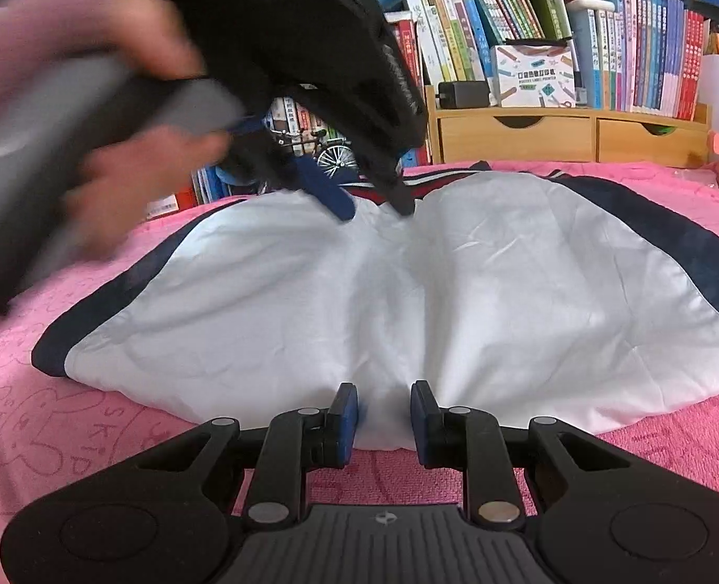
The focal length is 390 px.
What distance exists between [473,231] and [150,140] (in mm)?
196

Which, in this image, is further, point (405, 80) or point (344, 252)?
point (344, 252)

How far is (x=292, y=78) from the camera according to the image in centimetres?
11.8

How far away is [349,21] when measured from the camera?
94mm

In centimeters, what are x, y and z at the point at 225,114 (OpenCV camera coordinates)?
(-4.6, -6.1, 11.9)

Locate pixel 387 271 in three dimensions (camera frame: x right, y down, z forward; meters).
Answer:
(0.017, -0.013, 0.243)

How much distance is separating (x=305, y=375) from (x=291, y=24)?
141 millimetres

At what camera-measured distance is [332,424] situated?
9.7 centimetres

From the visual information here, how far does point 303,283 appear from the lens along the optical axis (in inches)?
8.98

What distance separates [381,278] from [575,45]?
1.709 ft

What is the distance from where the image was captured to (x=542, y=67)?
441mm

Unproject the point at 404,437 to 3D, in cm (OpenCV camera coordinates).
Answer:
(1.8, 5.8, 15.0)

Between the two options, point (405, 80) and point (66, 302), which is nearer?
point (405, 80)

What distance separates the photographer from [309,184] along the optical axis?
20.3cm

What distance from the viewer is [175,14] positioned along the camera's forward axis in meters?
0.083

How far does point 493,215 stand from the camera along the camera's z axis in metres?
0.251

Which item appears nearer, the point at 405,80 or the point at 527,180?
the point at 405,80

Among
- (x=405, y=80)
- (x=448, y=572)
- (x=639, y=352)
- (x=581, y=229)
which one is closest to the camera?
(x=448, y=572)

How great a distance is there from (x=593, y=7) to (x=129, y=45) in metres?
0.619

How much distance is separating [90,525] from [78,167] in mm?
80

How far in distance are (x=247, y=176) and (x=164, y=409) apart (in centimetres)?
12.9

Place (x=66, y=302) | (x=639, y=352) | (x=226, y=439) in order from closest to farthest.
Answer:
(x=226, y=439) → (x=639, y=352) → (x=66, y=302)

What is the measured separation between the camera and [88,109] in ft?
0.239
